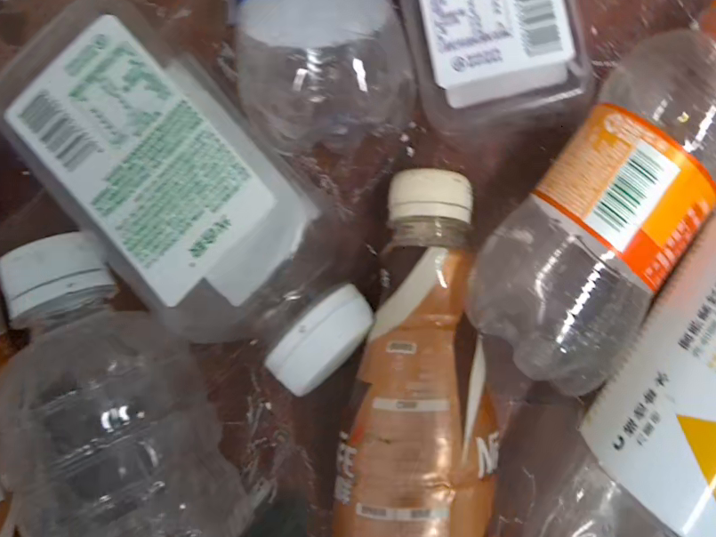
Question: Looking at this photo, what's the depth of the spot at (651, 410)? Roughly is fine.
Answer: Close to 7 inches.

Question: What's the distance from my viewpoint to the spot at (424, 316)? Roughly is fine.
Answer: Its depth is about 9 inches.

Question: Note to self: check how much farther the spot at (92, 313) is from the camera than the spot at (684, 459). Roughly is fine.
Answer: About 3 inches.

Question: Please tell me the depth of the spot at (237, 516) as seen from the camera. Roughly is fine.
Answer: 10 inches or so.

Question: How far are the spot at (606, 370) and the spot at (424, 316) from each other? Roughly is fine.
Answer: roughly 3 inches

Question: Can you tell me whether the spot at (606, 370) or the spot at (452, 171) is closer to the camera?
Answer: The nearer one is the spot at (606, 370).

